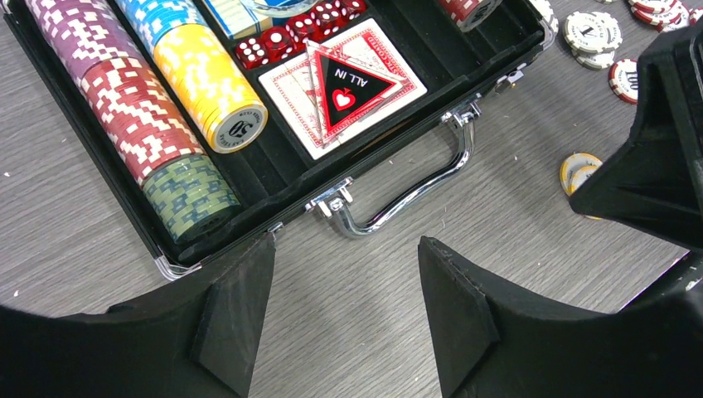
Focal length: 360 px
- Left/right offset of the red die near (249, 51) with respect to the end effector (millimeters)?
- Left: 60 mm.
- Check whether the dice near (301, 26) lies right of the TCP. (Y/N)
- N.
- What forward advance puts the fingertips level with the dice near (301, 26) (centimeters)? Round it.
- 16 cm.
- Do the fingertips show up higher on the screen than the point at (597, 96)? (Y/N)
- N.
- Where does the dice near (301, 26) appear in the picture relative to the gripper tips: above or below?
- Above.
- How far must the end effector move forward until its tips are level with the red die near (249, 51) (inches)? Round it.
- 5 in.
